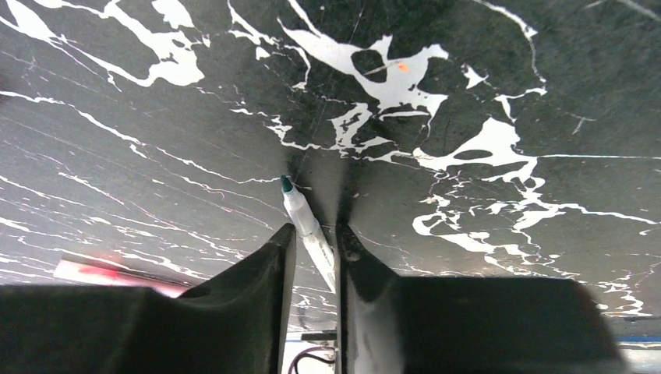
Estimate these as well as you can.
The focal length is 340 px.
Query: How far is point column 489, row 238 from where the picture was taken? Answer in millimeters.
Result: 145 millimeters
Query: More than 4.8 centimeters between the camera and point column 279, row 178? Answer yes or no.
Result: yes
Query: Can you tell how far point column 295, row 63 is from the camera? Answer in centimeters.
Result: 7.5 centimeters
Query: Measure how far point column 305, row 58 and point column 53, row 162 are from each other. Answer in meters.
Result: 0.112 meters
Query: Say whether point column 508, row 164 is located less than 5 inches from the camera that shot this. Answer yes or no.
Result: yes
